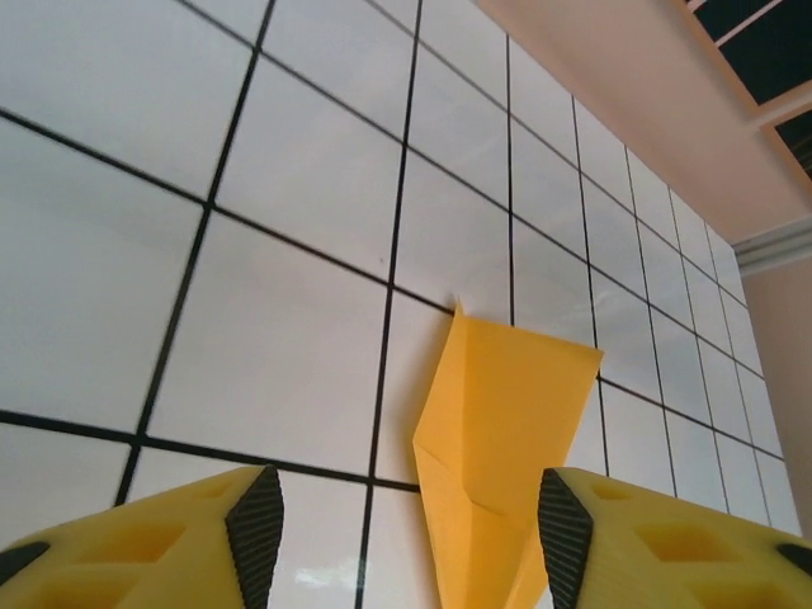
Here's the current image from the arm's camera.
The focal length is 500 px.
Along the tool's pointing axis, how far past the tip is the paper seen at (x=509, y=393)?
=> The paper seen at (x=509, y=393): 0.156 meters.
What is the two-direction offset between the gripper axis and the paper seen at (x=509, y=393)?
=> The sideways and vertical offset from the gripper's axis to the paper seen at (x=509, y=393) is 0.055 meters right and 0.092 meters down.
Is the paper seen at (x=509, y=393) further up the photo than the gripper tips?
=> Yes.
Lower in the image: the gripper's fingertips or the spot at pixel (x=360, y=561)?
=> In the image, the spot at pixel (x=360, y=561) appears lower than the gripper's fingertips.
